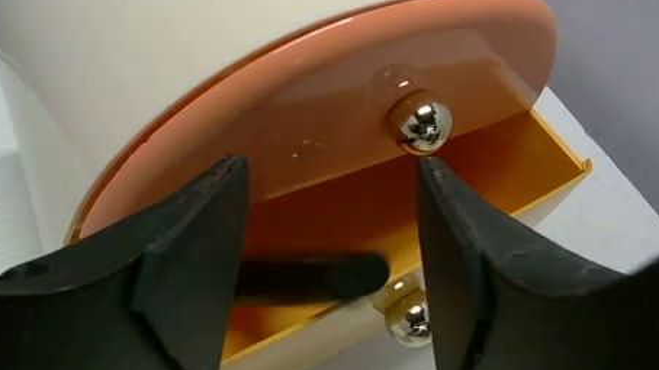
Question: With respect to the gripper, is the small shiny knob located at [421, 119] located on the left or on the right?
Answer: Right.

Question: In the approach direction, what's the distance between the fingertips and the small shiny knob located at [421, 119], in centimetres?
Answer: Around 4 cm.

